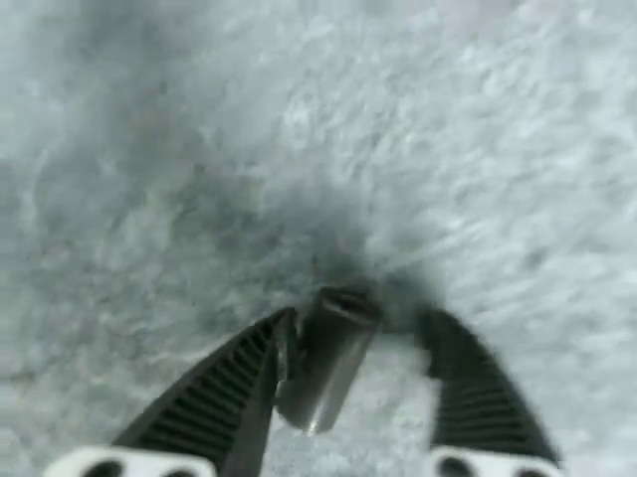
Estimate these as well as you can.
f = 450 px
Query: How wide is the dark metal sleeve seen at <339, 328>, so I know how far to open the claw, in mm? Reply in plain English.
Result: Just about 15 mm.
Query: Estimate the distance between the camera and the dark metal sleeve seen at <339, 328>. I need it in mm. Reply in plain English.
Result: That's 109 mm.
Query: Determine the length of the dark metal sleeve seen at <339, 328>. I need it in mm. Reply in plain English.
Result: Estimated 37 mm.
